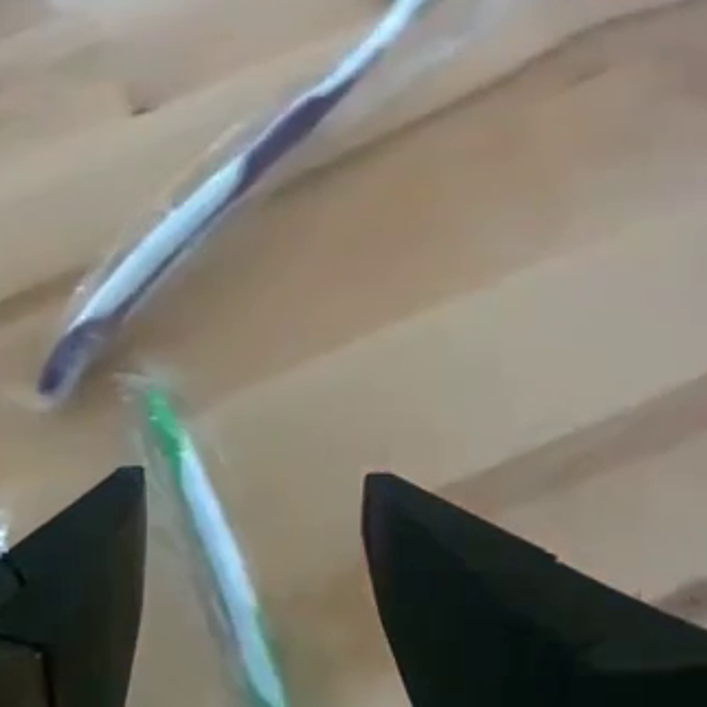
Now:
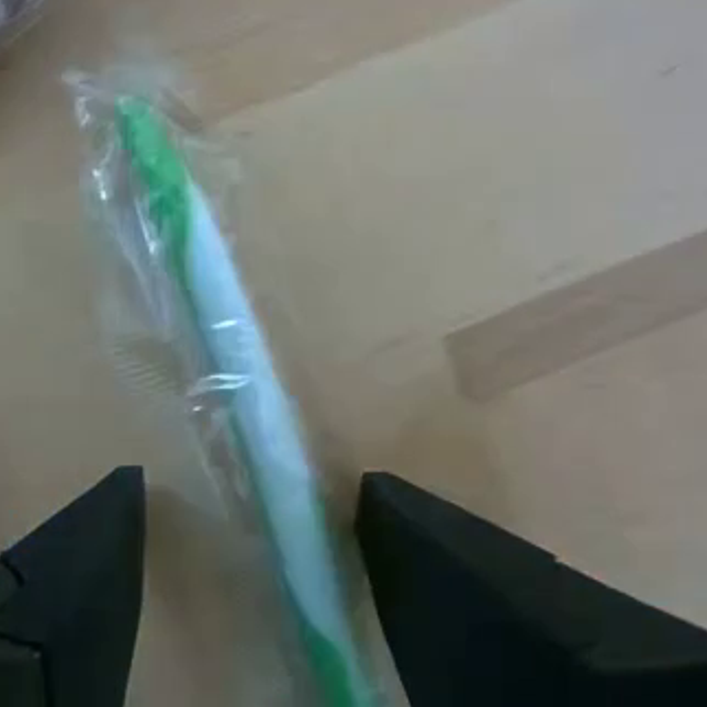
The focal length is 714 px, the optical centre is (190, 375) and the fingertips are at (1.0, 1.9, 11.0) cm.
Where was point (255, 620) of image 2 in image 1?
[220, 690]
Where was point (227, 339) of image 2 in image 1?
[204, 528]
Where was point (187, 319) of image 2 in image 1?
[180, 515]
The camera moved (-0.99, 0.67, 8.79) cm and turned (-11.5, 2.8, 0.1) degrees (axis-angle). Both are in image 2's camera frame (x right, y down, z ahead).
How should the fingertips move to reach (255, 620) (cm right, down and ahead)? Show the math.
Same point in image 1: (220, 690)
Lens distortion: small
Corrected for the turn = (220, 690) rotated by (11.5, -2.8, -0.1) degrees = (185, 531)
Shift in y = 531 − 620 = -89 px
Pixels from centre = 531 − 375 = 156 px
Depth = (focal length × move down − pixels from centre × move ahead) / shift = (714 × 0.67 − 156 × 8.79) / (-89) = (478.38 − 1371.24) / (-89) = -892.86 / (-89) = 10.0 cm
Right of the camera = (x − centre x) × depth / focal length = (255 − 190) × 10.0 / 714 = 0.9 cm
Down from the camera = (y − centre y) × depth / focal length = (620 − 375) × 10.0 / 714 = 3.4 cm
From the fingertips = (right, down, depth) − fingertips = (0.9, 3.4, 10.0) − (1.0, 1.9, 11.0) = (-0.1, 1.5, -1.0) cm
Between the fingers? maybe
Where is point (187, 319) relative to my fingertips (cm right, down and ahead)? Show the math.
Same point in image 1: (180, 515)
Lens distortion: small
Corrected for the turn = (180, 515) rotated by (11.5, -2.8, -0.1) degrees = (146, 370)
Shift in y = 370 − 319 = 51 px
Pixels from centre = 370 − 375 = -5 px
Depth = (focal length × move down − pixels from centre × move ahead) / shift = (714 × 0.67 − (-5) × 8.79) / 51 = (478.38 − (-43.95)) / 51 = 522.33 / 51 = 10.2 cm
Right of the camera = (x − centre x) × depth / focal length = (187 − 190) × 10.2 / 714 = 0.0 cm
Down from the camera = (y − centre y) × depth / focal length = (319 − 375) × 10.2 / 714 = -0.8 cm
From the fingertips = (right, down, depth) − fingertips = (0.0, -0.8, 10.2) − (1.0, 1.9, 11.0) = (-1.0, -2.7, -0.8) cm
Between the fingers? no
